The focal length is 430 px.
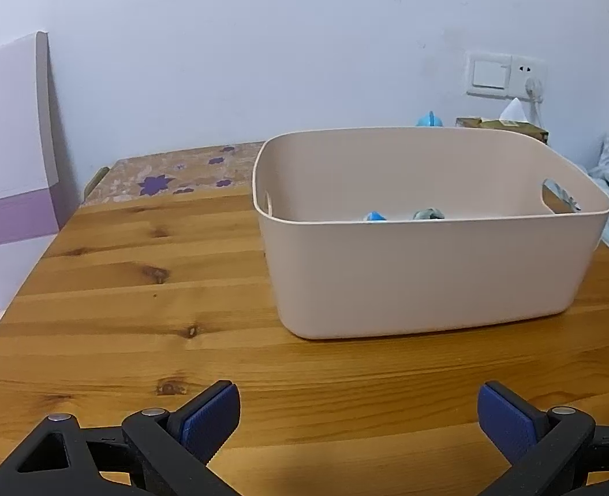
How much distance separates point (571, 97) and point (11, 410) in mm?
1036

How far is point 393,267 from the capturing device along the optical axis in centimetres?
29.1

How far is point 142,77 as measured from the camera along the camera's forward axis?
71.0 cm

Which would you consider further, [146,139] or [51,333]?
[146,139]

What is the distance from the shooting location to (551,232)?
27.8 centimetres

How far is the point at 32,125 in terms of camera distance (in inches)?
25.63

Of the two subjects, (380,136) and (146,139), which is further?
(146,139)

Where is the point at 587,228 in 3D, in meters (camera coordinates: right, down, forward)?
(0.216, -0.019, 0.279)

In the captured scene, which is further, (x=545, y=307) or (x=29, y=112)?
(x=29, y=112)

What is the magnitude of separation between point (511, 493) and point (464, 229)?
0.23 metres

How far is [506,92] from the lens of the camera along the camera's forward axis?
74.1cm

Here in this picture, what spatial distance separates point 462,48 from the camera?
70.0cm

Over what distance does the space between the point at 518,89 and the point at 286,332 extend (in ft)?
2.27

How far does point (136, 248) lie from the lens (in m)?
0.50

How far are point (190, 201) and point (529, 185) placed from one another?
44.0cm

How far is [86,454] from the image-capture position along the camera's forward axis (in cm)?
7.4

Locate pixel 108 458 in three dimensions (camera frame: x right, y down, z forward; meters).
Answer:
(-0.049, 0.048, 0.087)

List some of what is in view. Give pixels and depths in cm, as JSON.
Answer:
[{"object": "beige plastic bin", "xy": [419, 275], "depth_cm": 29.5}, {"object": "wooden table", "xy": [130, 310], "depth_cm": 40.0}]
